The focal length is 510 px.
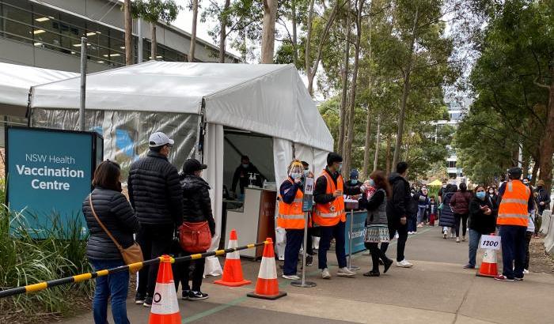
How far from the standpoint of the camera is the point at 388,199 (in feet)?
30.3

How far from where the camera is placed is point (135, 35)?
3042cm

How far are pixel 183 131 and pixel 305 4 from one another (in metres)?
19.2

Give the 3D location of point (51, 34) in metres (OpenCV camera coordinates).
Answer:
(-12.02, -6.80, 26.94)

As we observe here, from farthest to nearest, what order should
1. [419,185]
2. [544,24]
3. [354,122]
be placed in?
[354,122], [419,185], [544,24]

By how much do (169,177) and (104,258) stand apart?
1339mm

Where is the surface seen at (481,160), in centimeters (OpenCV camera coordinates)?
(1992, -12, 4931)

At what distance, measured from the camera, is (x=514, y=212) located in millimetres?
8461

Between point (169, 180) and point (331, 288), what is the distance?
3.32 metres

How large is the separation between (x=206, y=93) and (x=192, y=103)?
31 cm

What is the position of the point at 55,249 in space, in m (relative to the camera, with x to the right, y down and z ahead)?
(-2.65, 1.04, 6.04)

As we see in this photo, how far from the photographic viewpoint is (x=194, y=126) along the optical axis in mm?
7926

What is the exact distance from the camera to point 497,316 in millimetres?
6305

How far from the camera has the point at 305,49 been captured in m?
26.2

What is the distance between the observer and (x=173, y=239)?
20.4 feet

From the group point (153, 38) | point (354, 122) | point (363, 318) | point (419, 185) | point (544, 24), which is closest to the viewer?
point (363, 318)

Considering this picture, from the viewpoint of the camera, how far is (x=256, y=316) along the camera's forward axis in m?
5.82

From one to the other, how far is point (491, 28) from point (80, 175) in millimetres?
15795

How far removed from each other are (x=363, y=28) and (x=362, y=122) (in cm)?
1368

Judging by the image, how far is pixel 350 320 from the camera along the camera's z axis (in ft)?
19.2

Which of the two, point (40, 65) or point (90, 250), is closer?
point (90, 250)

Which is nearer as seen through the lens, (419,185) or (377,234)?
(377,234)

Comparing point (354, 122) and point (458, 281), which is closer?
point (458, 281)
